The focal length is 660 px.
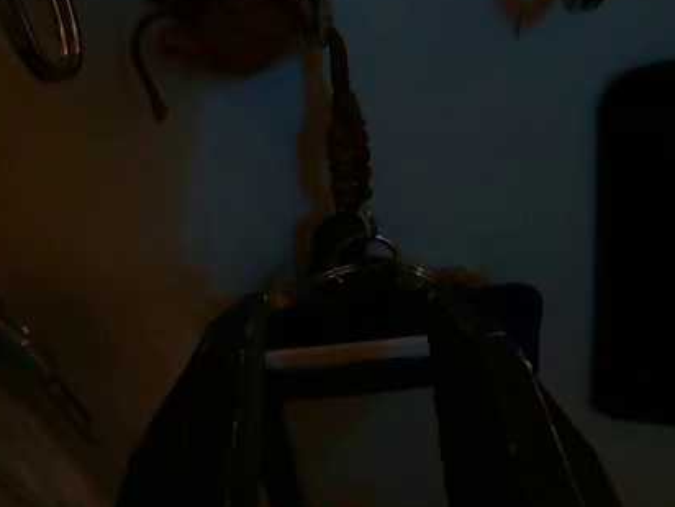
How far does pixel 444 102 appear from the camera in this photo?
0.121 m

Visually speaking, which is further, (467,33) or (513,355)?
(467,33)

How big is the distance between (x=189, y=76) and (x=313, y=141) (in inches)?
1.03

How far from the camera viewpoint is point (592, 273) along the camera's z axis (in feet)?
0.469

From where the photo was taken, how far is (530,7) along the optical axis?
0.112 metres

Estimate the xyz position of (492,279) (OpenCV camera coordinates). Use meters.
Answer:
(0.033, 0.006, 0.144)

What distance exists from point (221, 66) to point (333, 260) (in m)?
0.043

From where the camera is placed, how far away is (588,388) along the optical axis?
162mm

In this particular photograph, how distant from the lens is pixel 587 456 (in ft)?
0.247

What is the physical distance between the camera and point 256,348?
9.1cm

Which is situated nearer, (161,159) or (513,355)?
(513,355)

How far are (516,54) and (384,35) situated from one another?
2.4 centimetres

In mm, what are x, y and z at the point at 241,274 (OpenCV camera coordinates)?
(-21, 5, 143)

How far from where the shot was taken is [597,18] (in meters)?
0.113

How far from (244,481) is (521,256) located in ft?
0.288

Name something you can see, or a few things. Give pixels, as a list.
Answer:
- dark-framed badge holder [359, 452]

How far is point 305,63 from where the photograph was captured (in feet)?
0.383
